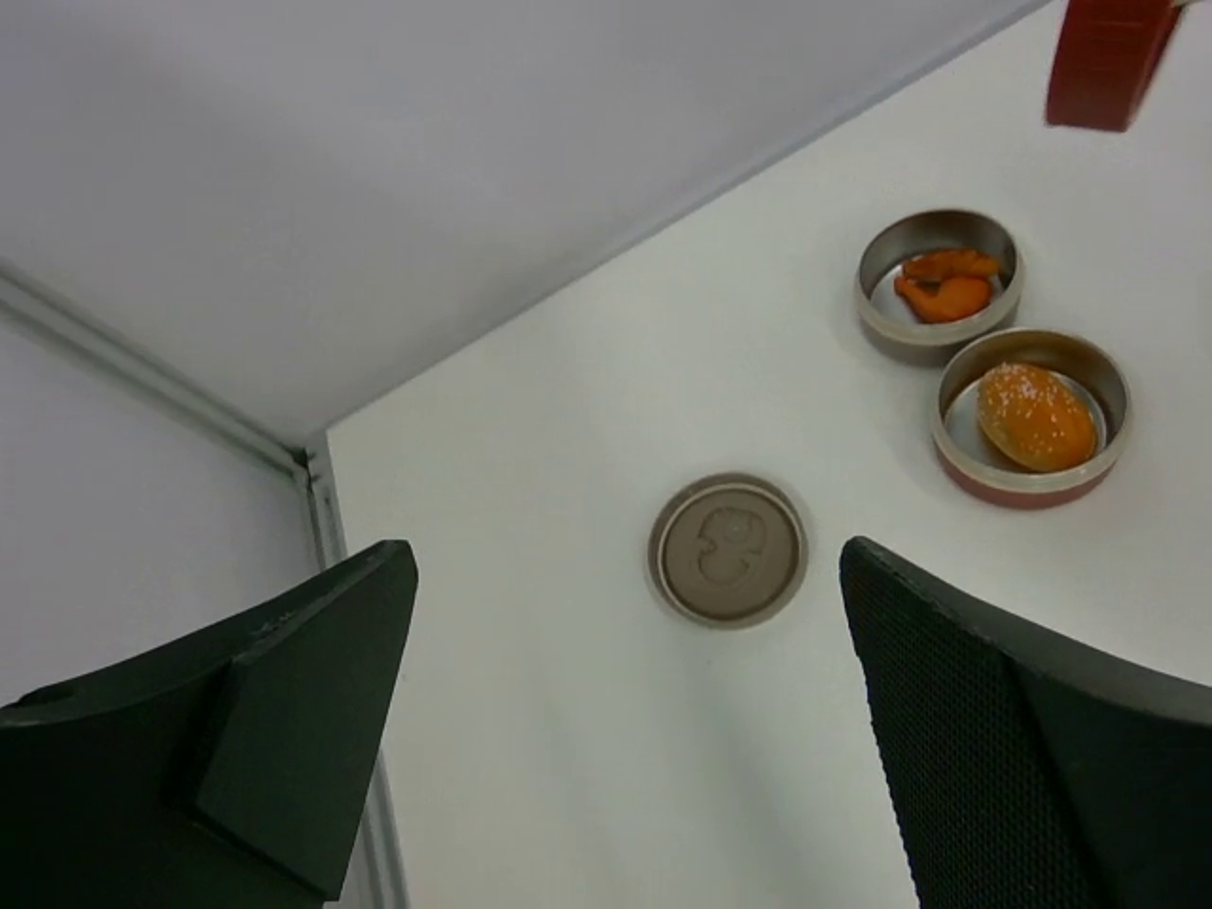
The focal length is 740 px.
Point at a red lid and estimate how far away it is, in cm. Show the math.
Position in the image: (1112, 42)
Opposite edges: (1058, 51), (1155, 71)
Apparent size = √((1155 − 1058)² + (71 − 51)²) = 99 px
Actual size ≈ 2.4 cm
Distance = focal length × actual size / apparent size = 740 × 2.4 / 99 = 17.9 cm
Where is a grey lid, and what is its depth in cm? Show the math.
Position in the image: (726, 544)
Opposite edges: (650, 550), (807, 550)
Apparent size = 807 − 650 = 157 px
Actual size ≈ 11.7 cm
Distance = focal length × actual size / apparent size = 740 × 11.7 / 157 = 55.1 cm
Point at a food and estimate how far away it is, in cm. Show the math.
Position in the image: (1029, 415)
Opposite edges: (988, 373), (1078, 463)
Apparent size = √((1078 − 988)² + (463 − 373)²) = 127 px
Actual size ≈ 7.8 cm
Distance = focal length × actual size / apparent size = 740 × 7.8 / 127 = 45.4 cm
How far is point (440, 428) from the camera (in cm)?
71.9
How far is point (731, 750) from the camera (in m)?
0.49
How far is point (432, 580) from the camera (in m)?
0.64
